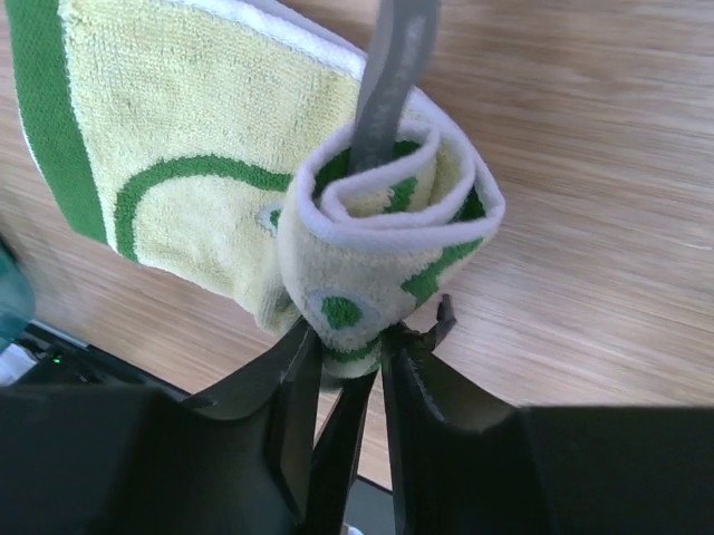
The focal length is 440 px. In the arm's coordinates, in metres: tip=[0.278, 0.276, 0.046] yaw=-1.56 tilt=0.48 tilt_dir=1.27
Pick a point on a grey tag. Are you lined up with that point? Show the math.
Grey tag: pixel (407, 22)
Where the gripper would land: (350, 319)
Gap right in the picture ≈ 0.006 m
Gap up in the picture ≈ 0.088 m
Picture right, in the arm's axes = (cos(yaw), sin(yaw)) = (cos(-1.56), sin(-1.56)) = (0.011, -1.000)
Picture up, in the arm's axes = (-sin(yaw), cos(yaw)) = (1.000, 0.011)
Move = gap right × picture right + gap up × picture up = 0.006 × (0.011, -1.000) + 0.088 × (1.000, 0.011) = (0.088, -0.005) m
New position = tip + move = (0.278, 0.276) + (0.088, -0.005) = (0.366, 0.271) m
Length of the move = √(0.088² + (-0.005)²) = 0.088 m
Lined up (within 0.02 m)? 0.088 ≥ 0.02, so no
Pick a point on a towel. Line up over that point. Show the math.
Towel: pixel (186, 123)
Where the gripper would land: (350, 319)
Gap right in the picture ≈ -0.060 m
Gap up in the picture ≈ 0.056 m
Picture right, in the arm's axes = (cos(yaw), sin(yaw)) = (cos(-1.56), sin(-1.56)) = (0.011, -1.000)
Picture up, in the arm's axes = (-sin(yaw), cos(yaw)) = (1.000, 0.011)
Move = gap right × picture right + gap up × picture up = -0.060 × (0.011, -1.000) + 0.056 × (1.000, 0.011) = (0.055, 0.061) m
New position = tip + move = (0.278, 0.276) + (0.055, 0.061) = (0.333, 0.337) m
Length of the move = √(0.055² + 0.061²) = 0.082 m
Lined up already (within 0.02 m)? 0.082 ≥ 0.02, so no
